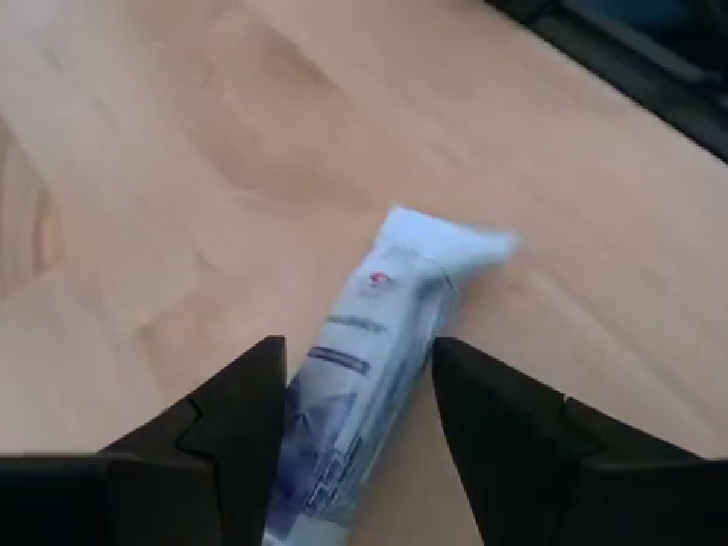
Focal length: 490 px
1. What does the arm have to do, in the gripper's frame, to bring its fingertips to the white travel-size tube at <370, 352>? Answer in a sentence.
I'd say 1 millimetre to the right, 5 millimetres up and 4 millimetres back.
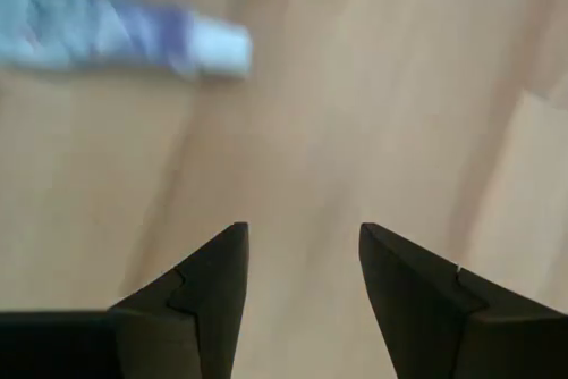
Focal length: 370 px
2. What does the arm have to do, in the gripper's frame, to bring its fingertips to the white-blue tube at <111, 33>? Answer in a sentence.
I'd say 67 millimetres to the left, 59 millimetres up and 42 millimetres forward.
